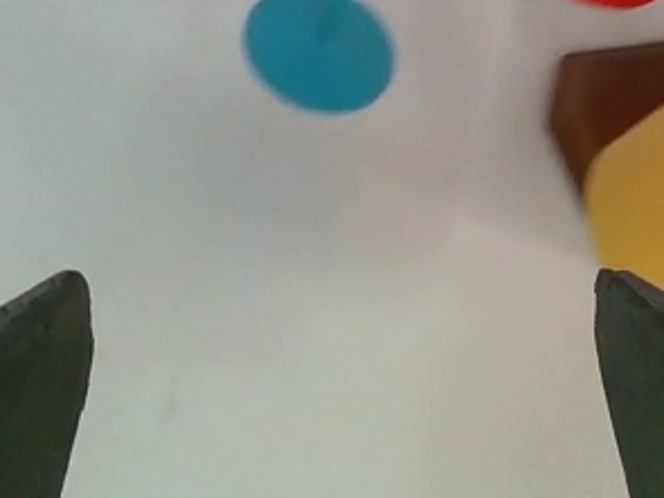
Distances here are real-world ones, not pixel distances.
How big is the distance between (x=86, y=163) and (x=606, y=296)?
0.895ft

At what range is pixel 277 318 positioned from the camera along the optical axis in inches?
14.35

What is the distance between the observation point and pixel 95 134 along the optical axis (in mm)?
375

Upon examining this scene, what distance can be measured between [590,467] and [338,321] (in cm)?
12.4

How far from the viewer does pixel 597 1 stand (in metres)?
0.332

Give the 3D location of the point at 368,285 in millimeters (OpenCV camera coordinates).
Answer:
(16, 15, 380)

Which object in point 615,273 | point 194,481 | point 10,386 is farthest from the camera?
point 194,481

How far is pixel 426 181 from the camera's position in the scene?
0.408 m

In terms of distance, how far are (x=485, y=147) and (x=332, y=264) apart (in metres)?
0.103

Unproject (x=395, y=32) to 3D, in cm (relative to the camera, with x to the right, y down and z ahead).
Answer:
(3.2, -11.0, 43.7)

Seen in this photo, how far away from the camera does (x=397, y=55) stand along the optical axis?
0.431 meters

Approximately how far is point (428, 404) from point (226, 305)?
0.093 m

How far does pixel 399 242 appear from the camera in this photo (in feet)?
1.285

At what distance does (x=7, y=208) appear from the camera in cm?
35.4

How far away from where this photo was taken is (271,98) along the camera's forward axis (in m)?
0.404

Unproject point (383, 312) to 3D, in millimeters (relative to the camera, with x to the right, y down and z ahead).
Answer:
(22, 26, 377)

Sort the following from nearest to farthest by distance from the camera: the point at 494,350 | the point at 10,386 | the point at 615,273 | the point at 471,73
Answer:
the point at 10,386 → the point at 615,273 → the point at 494,350 → the point at 471,73

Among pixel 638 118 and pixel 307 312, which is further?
pixel 638 118

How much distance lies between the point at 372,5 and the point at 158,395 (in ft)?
0.729

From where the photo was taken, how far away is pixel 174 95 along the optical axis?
391mm

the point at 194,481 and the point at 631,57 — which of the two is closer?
the point at 194,481

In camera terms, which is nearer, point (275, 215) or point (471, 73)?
point (275, 215)

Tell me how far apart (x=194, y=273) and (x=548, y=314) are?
0.159 metres
